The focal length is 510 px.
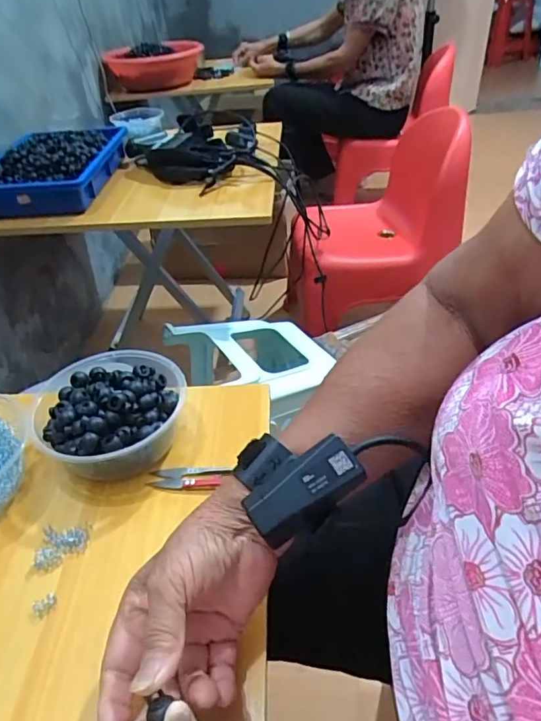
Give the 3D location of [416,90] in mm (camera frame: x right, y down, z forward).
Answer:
(516, -955, 1846)

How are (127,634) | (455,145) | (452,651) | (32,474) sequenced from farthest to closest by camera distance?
1. (455,145)
2. (32,474)
3. (127,634)
4. (452,651)

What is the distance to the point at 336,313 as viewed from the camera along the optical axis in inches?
47.67

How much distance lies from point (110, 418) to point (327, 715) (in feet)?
1.873

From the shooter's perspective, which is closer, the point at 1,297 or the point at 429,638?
the point at 429,638

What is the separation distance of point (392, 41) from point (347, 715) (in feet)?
5.957

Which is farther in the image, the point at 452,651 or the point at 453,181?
the point at 453,181

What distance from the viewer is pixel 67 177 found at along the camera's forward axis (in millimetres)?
927

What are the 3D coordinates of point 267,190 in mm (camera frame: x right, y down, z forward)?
(-7, -348, 1055)

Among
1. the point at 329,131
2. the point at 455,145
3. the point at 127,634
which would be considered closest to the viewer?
the point at 127,634

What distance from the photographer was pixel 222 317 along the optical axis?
5.408 ft

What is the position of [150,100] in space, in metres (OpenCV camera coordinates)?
(-0.399, -0.868, 1.717)

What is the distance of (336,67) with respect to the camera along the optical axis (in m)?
1.749

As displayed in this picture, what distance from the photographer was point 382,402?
0.324m

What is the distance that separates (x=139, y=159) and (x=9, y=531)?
2.972ft

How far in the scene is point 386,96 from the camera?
5.621ft

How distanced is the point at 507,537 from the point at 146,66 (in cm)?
173.5

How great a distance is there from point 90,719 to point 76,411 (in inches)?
9.15

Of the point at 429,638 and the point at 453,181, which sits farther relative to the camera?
the point at 453,181

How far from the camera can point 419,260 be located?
1146 mm

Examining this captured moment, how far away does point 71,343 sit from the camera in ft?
4.441

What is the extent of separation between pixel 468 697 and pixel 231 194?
96.0 cm

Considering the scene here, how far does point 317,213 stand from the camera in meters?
1.365
